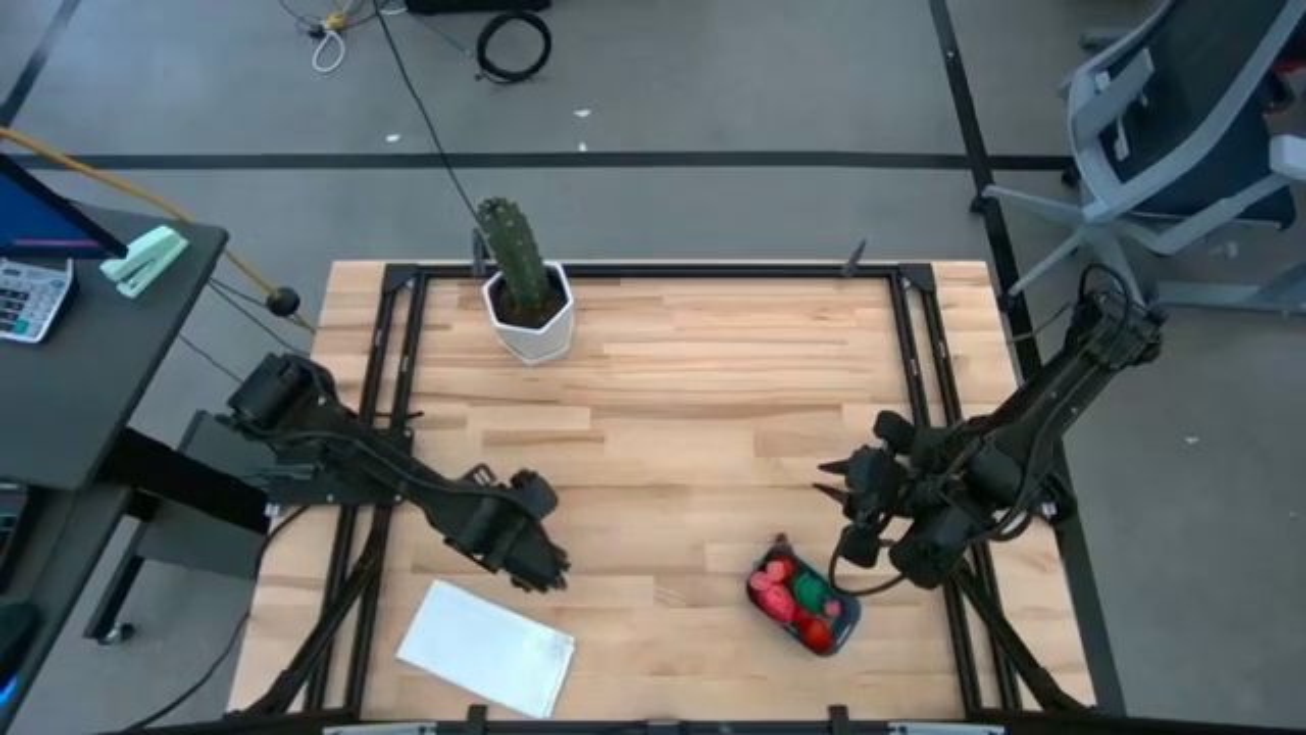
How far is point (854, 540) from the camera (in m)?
0.747
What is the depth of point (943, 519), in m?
0.669
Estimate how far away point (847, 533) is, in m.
0.755
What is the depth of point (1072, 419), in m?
0.654
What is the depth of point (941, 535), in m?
0.639
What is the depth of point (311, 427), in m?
0.638
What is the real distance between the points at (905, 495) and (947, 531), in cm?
9.2
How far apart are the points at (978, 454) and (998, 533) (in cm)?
8.3
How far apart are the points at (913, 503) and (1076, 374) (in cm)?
21.2
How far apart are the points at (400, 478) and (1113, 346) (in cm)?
74.7
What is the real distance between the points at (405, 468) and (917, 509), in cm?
55.8
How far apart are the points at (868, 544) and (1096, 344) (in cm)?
32.1
